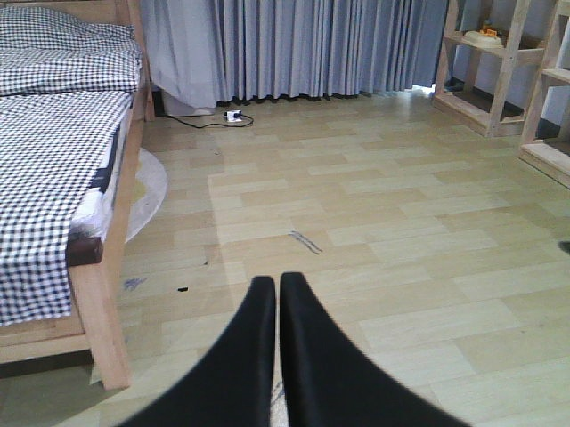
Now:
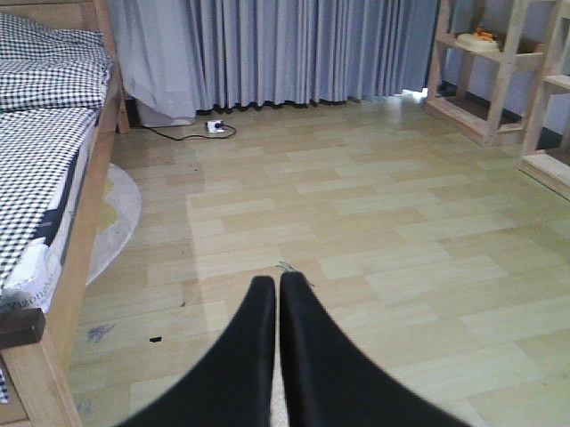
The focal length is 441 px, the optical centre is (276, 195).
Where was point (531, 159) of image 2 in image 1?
[529, 148]
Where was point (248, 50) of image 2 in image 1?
[266, 45]
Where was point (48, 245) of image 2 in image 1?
[103, 192]
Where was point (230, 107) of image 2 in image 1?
[248, 99]
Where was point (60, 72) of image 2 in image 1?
[100, 59]
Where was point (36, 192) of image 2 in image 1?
[89, 154]
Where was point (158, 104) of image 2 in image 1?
[182, 95]
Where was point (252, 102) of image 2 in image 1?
[268, 95]
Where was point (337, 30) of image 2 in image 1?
[350, 27]
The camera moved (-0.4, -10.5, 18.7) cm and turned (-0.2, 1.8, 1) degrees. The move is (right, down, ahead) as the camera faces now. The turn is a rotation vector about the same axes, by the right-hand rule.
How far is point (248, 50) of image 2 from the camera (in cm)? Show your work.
Match in image 1: (266, 45)
Lens distortion: small
Corrected for the turn = (266, 45) rotated by (0.2, -1.8, -1) degrees = (249, 43)
Shift in y = 43 − 50 = -7 px, too small to triangulate
Depth by eye ≈ 285.6 cm
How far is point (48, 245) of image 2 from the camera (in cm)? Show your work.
Match in image 1: (103, 192)
Lens distortion: small
Corrected for the turn = (103, 192) rotated by (0.2, -1.8, -1) degrees = (87, 194)
Shift in y = 194 − 245 = -51 px
Pixels from centre = 194 − 195 = -1 px
Depth = (focal length × move down − pixels from centre × move ahead) ÷ shift = (441 × (-10.5) − (-1) × 18.7) ÷ (-51) = (-4630.5 − (-18.7)) ÷ (-51) = -4611.8 ÷ (-51) = 90.4 cm
